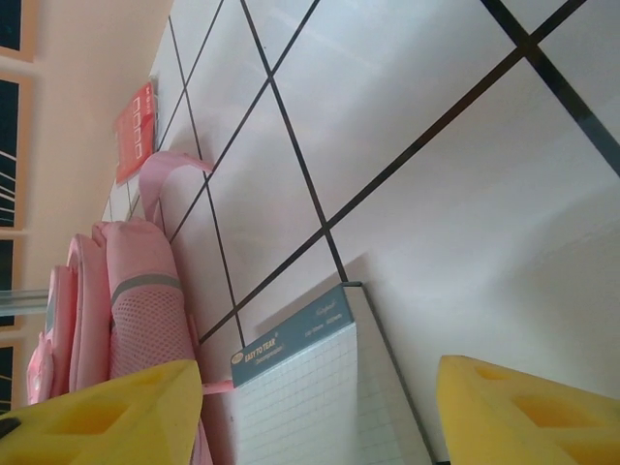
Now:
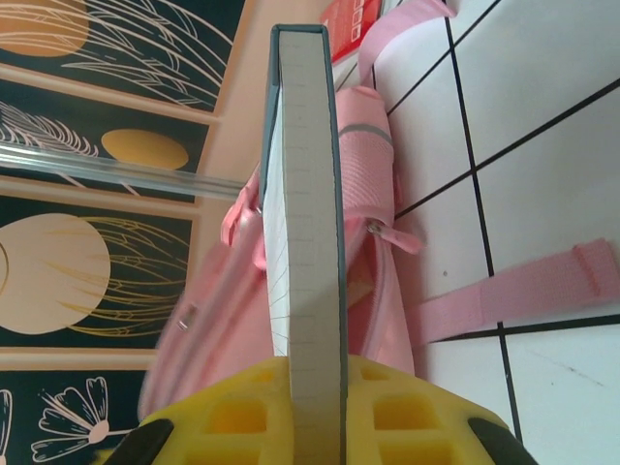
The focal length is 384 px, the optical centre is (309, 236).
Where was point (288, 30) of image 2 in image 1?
moved
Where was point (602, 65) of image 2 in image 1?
[297, 225]
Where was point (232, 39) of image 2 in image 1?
[14, 155]
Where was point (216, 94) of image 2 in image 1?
[12, 209]
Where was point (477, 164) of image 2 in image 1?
[236, 303]
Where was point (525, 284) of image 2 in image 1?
hidden
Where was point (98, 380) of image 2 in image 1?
out of view
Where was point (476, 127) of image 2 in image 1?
[231, 266]
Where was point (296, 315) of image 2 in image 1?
moved
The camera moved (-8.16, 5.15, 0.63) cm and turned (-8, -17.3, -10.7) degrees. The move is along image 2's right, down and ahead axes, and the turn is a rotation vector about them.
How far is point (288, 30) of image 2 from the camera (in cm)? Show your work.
Same point in image 1: it moved, so can't triangulate
Depth ~ 8.6 cm
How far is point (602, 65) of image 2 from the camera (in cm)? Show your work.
Same point in image 1: (297, 225)
Lens distortion: small
With the camera's turn undone = (297, 225) rotated by (8, 17.3, 10.7) degrees = (423, 178)
Parallax in x = 423 - 602 = -179 px
Pixels from centre = 423 - 309 = 114 px
Depth = (focal length * move right - pixels from centre * move ahead) / parallax = (384 * (-8.16) - 114 * 0.63) / (-179) = (-3133.44 - 71.82) / (-179) = -3205.26 / (-179) = 17.9 cm
